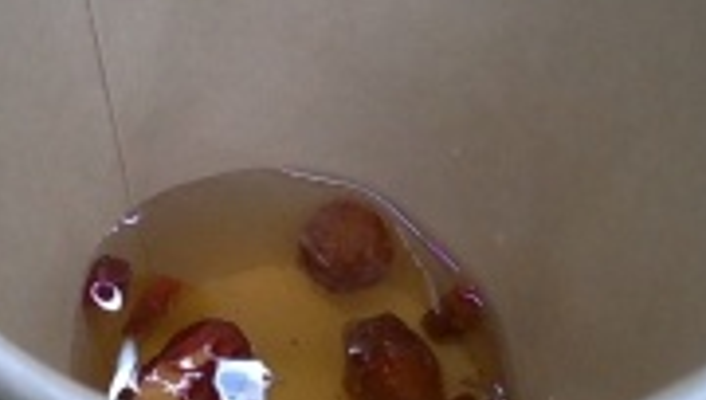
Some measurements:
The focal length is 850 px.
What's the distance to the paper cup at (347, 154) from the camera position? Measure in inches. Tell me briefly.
Roughly 5 inches from the viewpoint.
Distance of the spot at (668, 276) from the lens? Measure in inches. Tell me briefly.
3 inches.
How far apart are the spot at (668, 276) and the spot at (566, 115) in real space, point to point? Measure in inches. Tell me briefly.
That's roughly 1 inch.
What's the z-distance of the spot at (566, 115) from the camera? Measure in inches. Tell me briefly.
It's roughly 4 inches from the lens.
